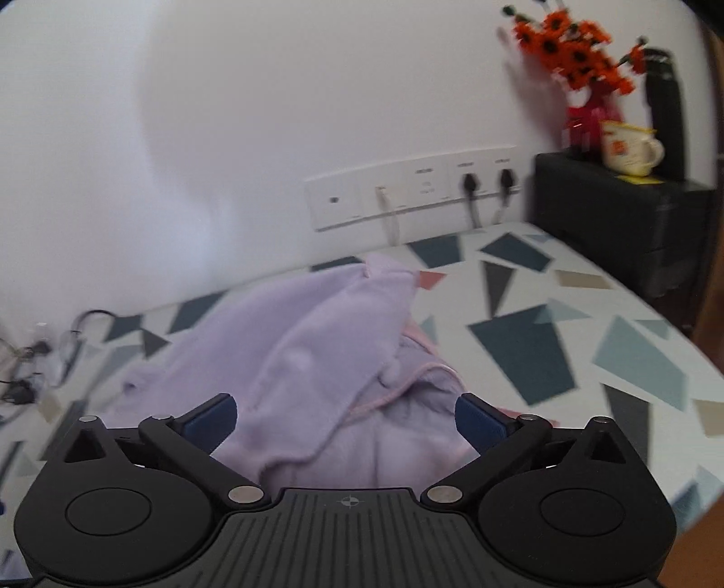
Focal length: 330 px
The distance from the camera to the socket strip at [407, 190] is 56.4 centimeters.
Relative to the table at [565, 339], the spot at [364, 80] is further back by 14.2 centimeters.
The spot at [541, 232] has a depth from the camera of 55.0 centimeters.
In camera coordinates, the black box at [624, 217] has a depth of 35.4 centimeters.
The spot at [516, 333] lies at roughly 35.3 centimeters from the camera.
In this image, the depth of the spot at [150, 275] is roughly 57.8 centimeters.
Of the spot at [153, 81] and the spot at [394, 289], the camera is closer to the spot at [394, 289].
